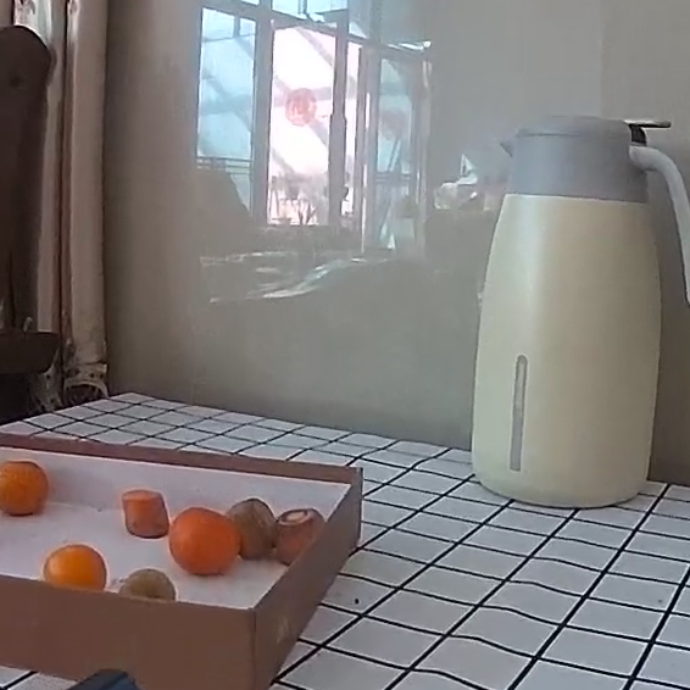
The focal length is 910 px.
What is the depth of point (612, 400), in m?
0.619
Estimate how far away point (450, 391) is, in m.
0.807
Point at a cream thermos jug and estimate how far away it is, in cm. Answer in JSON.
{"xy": [567, 350], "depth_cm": 60.7}
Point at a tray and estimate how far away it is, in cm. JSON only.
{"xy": [215, 647], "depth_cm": 35.7}
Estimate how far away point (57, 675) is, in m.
0.375
